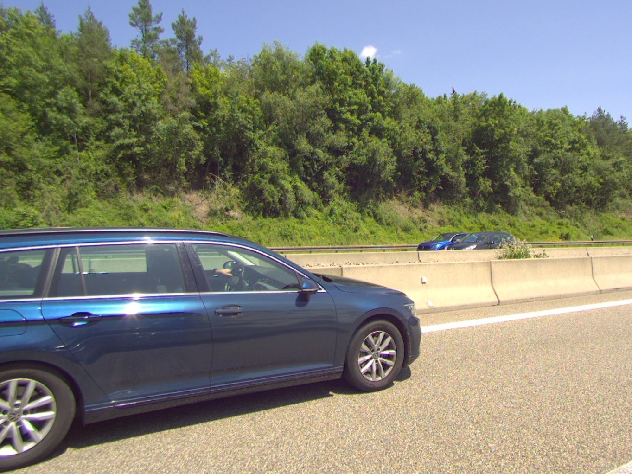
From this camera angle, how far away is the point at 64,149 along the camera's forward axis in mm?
31829

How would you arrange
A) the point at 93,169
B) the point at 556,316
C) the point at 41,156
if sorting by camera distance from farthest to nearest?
the point at 93,169, the point at 41,156, the point at 556,316

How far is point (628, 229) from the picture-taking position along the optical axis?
59.2 metres

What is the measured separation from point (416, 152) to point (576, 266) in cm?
3814

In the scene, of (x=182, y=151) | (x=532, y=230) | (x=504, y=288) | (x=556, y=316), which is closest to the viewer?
(x=556, y=316)

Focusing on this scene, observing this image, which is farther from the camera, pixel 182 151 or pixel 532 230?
pixel 532 230

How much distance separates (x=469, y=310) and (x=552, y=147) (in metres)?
56.0

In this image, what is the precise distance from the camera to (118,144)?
32.8 metres

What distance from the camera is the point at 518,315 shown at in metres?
7.54

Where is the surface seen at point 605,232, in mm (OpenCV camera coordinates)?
(35903, -601, 56152)

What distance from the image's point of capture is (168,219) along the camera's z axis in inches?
1236

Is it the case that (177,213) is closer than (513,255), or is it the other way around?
(513,255)

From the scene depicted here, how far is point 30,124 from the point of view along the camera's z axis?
102ft

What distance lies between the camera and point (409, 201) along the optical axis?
154 feet

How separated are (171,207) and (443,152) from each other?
29.7 meters

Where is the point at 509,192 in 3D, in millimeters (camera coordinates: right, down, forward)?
(22619, -5007, 52778)

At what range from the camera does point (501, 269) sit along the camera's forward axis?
30.3ft

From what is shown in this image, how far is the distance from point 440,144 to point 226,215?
24.9 m

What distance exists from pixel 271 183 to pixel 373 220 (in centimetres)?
1005

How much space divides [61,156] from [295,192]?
17284mm

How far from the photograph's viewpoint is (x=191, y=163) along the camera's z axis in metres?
35.5

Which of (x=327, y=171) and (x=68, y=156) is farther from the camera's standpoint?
(x=327, y=171)

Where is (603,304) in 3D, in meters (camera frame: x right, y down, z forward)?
(5.48, 1.23, 8.66)
